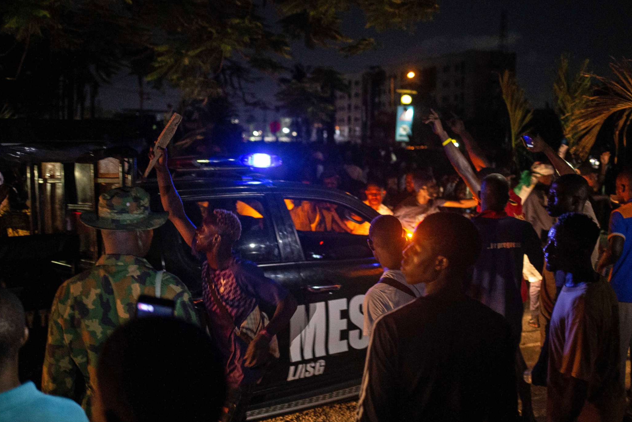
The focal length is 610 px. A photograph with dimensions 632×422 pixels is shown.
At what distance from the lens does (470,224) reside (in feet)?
7.08

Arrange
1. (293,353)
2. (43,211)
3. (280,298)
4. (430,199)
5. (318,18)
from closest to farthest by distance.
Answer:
(280,298), (293,353), (43,211), (430,199), (318,18)

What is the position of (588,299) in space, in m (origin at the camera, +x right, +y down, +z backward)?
(1.25, 0.41, -2.83)

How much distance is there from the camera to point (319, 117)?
33826 millimetres

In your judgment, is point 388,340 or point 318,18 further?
point 318,18

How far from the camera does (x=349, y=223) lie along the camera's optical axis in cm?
611

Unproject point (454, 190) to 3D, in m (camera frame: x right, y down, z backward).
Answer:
(2.13, -0.31, -9.44)

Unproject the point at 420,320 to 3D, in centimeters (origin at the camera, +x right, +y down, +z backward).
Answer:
(33, 35, -196)

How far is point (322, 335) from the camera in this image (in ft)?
14.0

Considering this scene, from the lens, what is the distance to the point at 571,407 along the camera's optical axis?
9.16 ft

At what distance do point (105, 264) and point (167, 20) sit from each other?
8065 mm

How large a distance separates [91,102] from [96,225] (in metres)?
18.9

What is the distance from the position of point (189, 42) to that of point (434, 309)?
903cm

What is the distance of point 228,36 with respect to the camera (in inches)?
386

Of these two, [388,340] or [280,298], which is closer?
[388,340]

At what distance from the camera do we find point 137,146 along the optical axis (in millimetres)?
3816

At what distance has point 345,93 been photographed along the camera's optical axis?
14010mm

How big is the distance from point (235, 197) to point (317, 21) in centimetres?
737

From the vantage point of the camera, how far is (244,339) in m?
3.37

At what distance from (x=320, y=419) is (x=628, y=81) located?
4.98 meters

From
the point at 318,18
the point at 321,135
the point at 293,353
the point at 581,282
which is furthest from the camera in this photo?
the point at 321,135

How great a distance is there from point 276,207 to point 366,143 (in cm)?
4077

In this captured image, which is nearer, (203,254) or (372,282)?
(203,254)
